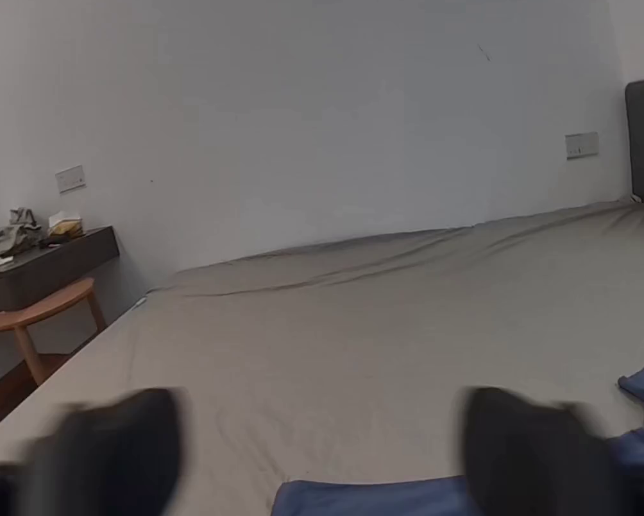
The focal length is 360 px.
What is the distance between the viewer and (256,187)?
4.351 feet

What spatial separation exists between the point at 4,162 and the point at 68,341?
98.1 centimetres

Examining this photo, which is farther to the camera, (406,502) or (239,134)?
(239,134)

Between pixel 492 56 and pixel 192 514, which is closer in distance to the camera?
pixel 192 514

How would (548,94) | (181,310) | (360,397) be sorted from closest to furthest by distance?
(360,397) → (181,310) → (548,94)

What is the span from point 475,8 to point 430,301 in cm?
110.4

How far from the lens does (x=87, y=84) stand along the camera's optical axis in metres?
1.23

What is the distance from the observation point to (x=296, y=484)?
40.3cm

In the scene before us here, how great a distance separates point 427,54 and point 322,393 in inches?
46.03

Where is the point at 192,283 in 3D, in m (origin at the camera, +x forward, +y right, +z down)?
(1.246, -0.462, 0.095)

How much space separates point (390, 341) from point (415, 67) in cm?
98.1

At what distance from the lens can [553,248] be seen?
3.059 ft

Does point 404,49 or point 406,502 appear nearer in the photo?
point 406,502

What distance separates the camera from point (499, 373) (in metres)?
0.53

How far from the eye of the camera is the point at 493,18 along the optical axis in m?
1.07

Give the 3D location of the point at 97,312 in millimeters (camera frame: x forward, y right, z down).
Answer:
(1173, -822, 212)

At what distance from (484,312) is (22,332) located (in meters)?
1.22

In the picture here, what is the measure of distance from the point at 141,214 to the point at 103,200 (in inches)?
8.08

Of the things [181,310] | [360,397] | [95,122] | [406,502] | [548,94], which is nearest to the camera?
[406,502]

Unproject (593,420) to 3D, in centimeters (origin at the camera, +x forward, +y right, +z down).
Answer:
(37.1, 36.1, 22.5)

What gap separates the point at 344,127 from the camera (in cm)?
124.0

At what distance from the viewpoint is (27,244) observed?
48.39 inches

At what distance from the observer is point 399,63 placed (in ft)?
3.80
